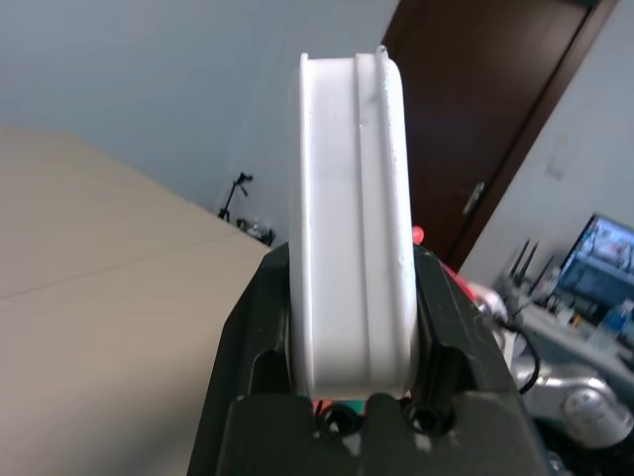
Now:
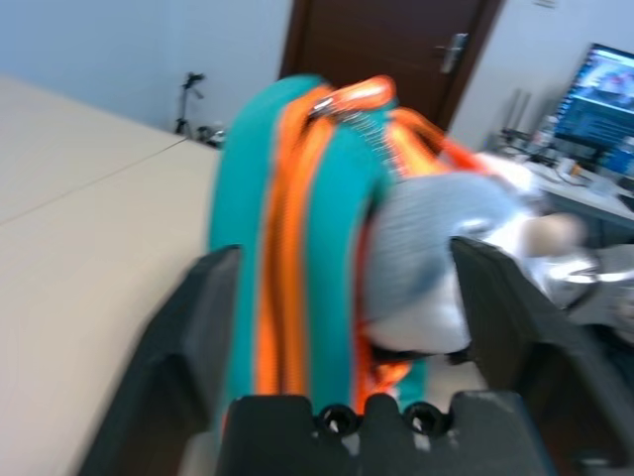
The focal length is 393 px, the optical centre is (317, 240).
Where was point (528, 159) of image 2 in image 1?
[531, 302]
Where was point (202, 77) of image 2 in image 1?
[251, 178]
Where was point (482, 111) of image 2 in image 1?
[494, 252]
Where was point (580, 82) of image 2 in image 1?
[582, 244]
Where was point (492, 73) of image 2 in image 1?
[505, 222]
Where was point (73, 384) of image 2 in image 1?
[172, 382]
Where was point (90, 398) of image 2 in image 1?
[182, 394]
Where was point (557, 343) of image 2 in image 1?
on the gripper
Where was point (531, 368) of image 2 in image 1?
on the gripper
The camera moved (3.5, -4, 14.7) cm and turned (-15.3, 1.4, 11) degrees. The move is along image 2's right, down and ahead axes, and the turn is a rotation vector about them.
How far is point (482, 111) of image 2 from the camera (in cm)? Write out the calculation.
Same point in image 1: (494, 252)
Lens distortion: small
Corrected for the turn = (494, 252) rotated by (15.3, -1.4, -11) degrees = (478, 112)
Disparity in x = 478 − 482 = -4 px, too small to triangulate
Depth ≈ 216.1 cm
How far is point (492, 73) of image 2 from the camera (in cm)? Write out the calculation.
Same point in image 1: (505, 222)
Lens distortion: small
Corrected for the turn = (505, 222) rotated by (15.3, -1.4, -11) degrees = (487, 77)
Disparity in x = 487 − 492 = -5 px, too small to triangulate
Depth ≈ 206.3 cm
